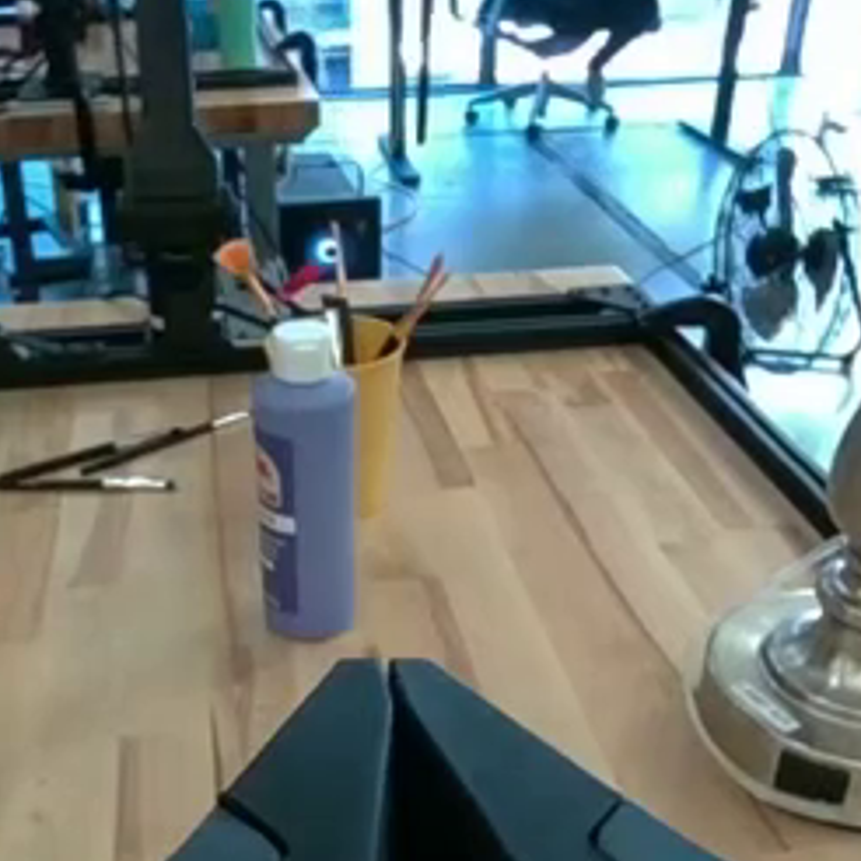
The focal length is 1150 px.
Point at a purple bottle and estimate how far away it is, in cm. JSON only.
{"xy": [299, 397], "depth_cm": 52.7}
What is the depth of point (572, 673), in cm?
56.3
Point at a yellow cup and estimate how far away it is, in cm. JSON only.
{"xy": [386, 421], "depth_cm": 66.0}
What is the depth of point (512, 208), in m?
3.73
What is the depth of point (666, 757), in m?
0.51
